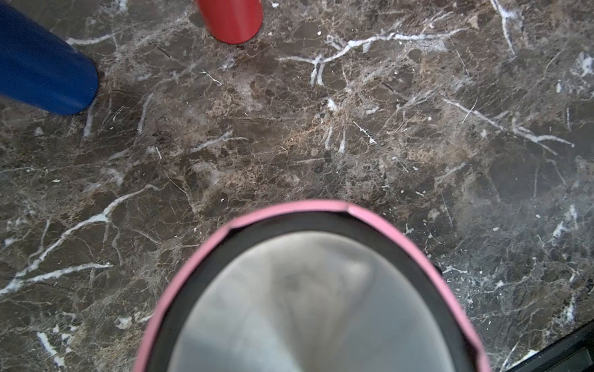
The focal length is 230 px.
Prompt: how far away is the spot at pixel (63, 45) from the camera in this shot
Roughly is fine.
Response: 8 inches.

Prompt: Please report the distance between the lens and the spot at pixel (492, 1). Roughly is fine.
Response: 11 inches.

Prompt: Say how far the spot at pixel (467, 179) is from the spot at pixel (334, 88). Roughly is fine.
Response: 7 inches.

Prompt: i need the depth for the spot at pixel (63, 143)
Roughly is fine.
Response: 10 inches.

